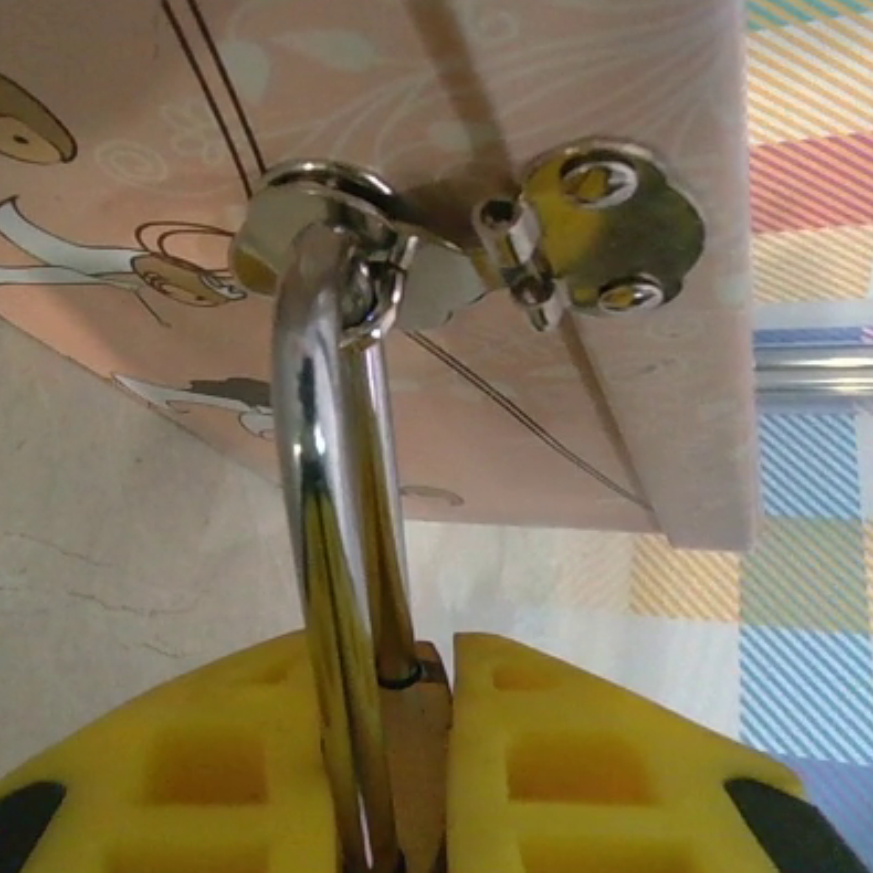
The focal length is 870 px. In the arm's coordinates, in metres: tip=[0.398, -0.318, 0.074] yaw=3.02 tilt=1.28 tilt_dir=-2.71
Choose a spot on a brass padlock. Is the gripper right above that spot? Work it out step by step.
Brass padlock: at (429, 697)
Where the gripper would land: (26, 650)
Error right in the picture ≈ -0.018 m (measured parallel to the ground, though from here the point appears right of the landing spot)
Error up in the picture ≈ 0.005 m (measured parallel to the ground, though from here the point appears below the landing spot)
Picture right, in the arm's axes = (cos(yaw), sin(yaw)) = (cos(3.02), sin(3.02)) = (-0.993, 0.121)
Picture up, in the arm's axes = (-sin(yaw), cos(yaw)) = (-0.121, -0.993)
Move = error right × picture right + error up × picture up = -0.018 × (-0.993, 0.121) + 0.005 × (-0.121, -0.993) = (0.017, -0.007) m
Target = tip + move = (0.398, -0.318) + (0.017, -0.007) = (0.415, -0.325) m
Distance to move = √(0.017² + (-0.007)²) = 0.018 m
Lined up (within 0.02 m)? 0.018 < 0.02, so yes
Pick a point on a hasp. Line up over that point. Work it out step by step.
Hasp: at (573, 235)
Where the gripper would land: (26, 650)
Error right in the picture ≈ -0.024 m (measured parallel to the ground, though from here the point appears right of the landing spot)
Error up in the picture ≈ 0.042 m
Picture right, in the arm's axes = (cos(yaw), sin(yaw)) = (cos(3.02), sin(3.02)) = (-0.993, 0.121)
Picture up, in the arm's axes = (-sin(yaw), cos(yaw)) = (-0.121, -0.993)
Move = error right × picture right + error up × picture up = -0.024 × (-0.993, 0.121) + 0.042 × (-0.121, -0.993) = (0.019, -0.045) m
Target = tip + move = (0.398, -0.318) + (0.019, -0.045) = (0.417, -0.363) m
Distance to move = √(0.019² + (-0.045)²) = 0.049 m
Lined up to begin with (within 0.02 m)? 0.049 ≥ 0.02, so no
